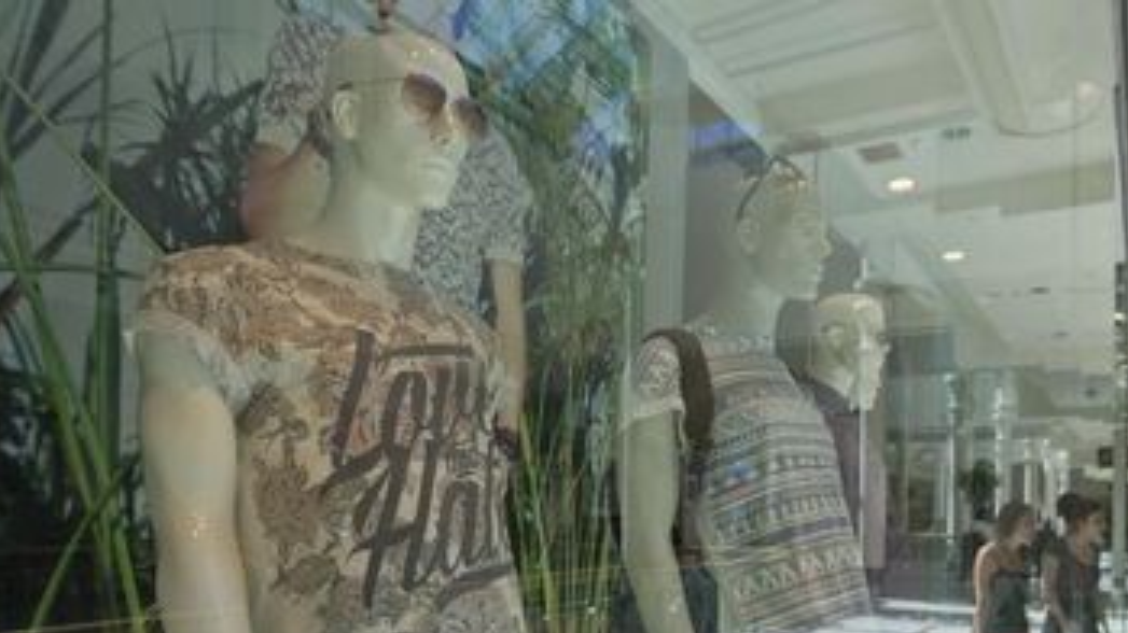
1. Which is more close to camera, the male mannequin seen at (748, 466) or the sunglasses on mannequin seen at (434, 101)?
The sunglasses on mannequin is nearer.
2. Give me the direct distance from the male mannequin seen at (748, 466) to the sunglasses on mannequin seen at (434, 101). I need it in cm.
It comes to 85.6 cm.
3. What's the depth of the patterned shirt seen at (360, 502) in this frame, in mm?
Roughly 1298 mm.
